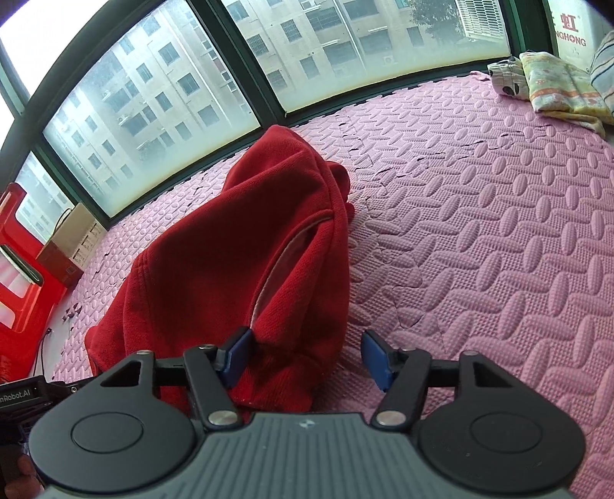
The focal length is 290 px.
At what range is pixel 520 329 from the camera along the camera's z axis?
12.8 cm

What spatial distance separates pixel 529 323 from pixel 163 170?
0.765m

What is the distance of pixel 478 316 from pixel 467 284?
2.5 cm

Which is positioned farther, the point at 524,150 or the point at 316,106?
the point at 316,106

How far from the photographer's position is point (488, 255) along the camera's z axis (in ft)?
0.558

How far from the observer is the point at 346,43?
1.425 feet

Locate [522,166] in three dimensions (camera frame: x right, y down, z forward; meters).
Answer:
(0.207, -0.095, 0.203)

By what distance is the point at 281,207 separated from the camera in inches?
7.36

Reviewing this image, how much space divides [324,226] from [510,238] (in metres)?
0.137

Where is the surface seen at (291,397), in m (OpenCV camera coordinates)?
(-0.007, 0.065, 0.132)

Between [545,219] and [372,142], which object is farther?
[372,142]

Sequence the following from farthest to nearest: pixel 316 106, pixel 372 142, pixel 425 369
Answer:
pixel 316 106, pixel 372 142, pixel 425 369

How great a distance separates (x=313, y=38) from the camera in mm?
426

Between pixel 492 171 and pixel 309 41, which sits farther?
pixel 309 41

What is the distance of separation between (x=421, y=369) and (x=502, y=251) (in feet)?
0.460

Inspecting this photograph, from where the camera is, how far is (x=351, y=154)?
346mm

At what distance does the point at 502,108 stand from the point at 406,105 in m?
0.159

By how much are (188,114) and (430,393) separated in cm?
66.7

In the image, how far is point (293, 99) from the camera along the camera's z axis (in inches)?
20.69

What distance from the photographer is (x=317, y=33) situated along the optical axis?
1.374 ft

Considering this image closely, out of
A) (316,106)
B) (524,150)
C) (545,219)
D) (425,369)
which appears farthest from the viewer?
(316,106)

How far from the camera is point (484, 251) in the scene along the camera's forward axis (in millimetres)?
174

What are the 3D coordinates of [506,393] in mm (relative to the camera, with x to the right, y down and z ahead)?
(53, 34, 56)
